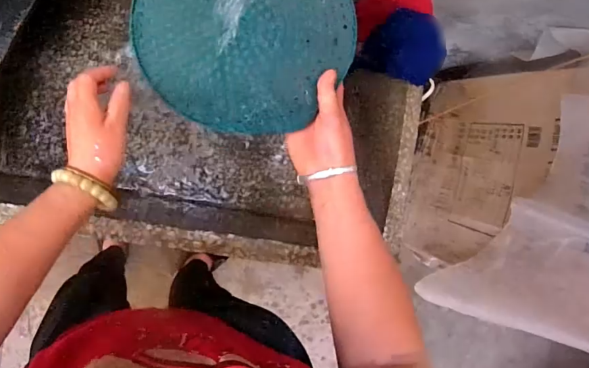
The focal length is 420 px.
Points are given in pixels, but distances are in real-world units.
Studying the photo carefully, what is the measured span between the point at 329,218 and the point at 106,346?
0.856 feet

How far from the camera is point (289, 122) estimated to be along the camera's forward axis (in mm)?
470

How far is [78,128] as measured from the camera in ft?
1.171

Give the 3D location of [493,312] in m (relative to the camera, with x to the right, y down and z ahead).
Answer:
(0.451, 0.255, 0.804)

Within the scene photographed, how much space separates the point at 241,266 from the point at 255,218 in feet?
1.892

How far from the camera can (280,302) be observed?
1326 mm

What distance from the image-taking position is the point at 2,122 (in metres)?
0.538

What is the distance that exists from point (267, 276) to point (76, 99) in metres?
1.018

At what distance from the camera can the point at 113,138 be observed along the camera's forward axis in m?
0.367

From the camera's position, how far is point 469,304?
87.5 cm

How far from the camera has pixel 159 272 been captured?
46.90 inches

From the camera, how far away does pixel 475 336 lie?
1500 mm

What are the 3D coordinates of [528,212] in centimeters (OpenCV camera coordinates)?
(59.5, 4.7, 91.9)

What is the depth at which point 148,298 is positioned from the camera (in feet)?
3.740

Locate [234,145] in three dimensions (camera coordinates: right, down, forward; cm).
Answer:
(-9.9, -6.5, 69.3)
